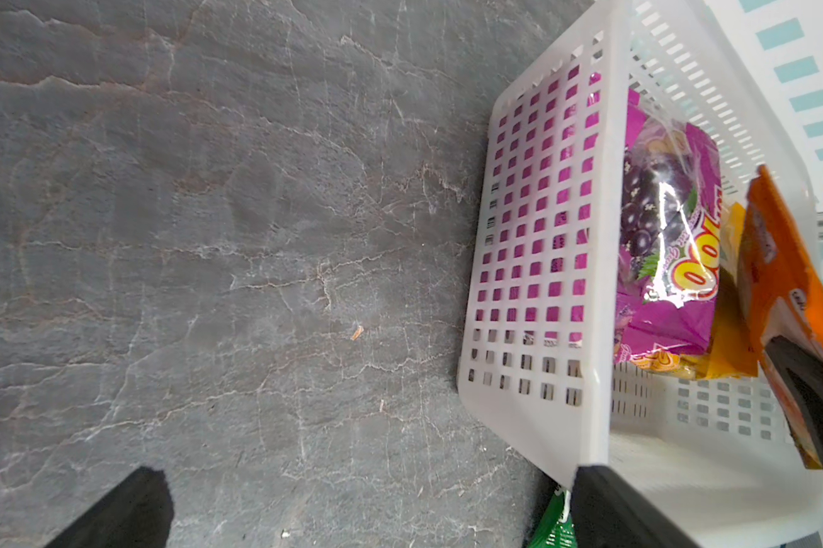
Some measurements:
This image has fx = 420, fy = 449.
* **the purple candy bag @ <670, 160> range from camera:** 9.7 inches.
* **offset from gripper axis to the purple candy bag @ <670, 160>:** 7.0 inches to the right, 0.9 inches up.
* **the white basket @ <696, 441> left or right of hand:** Right.
